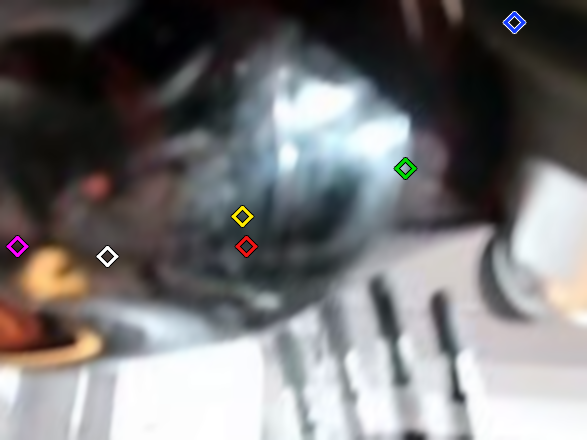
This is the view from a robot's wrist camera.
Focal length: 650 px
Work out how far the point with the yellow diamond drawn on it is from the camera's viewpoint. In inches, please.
The range from the camera to the point with the yellow diamond drawn on it is 3.3 in.
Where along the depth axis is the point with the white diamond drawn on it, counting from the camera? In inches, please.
From the lens, the point with the white diamond drawn on it is about 3.1 in away.
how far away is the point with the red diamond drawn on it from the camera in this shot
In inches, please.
The range from the camera to the point with the red diamond drawn on it is 3.3 in.
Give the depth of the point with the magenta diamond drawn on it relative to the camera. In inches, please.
The distance from the camera to the point with the magenta diamond drawn on it is 2.9 in.
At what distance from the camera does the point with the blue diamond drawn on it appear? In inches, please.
The point with the blue diamond drawn on it appears at a camera distance of 2.7 in.
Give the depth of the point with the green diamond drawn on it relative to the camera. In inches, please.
The z-distance from the camera to the point with the green diamond drawn on it is 3.4 in.
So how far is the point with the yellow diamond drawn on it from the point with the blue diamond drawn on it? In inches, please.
The distance from the point with the yellow diamond drawn on it to the point with the blue diamond drawn on it is 1.5 in.
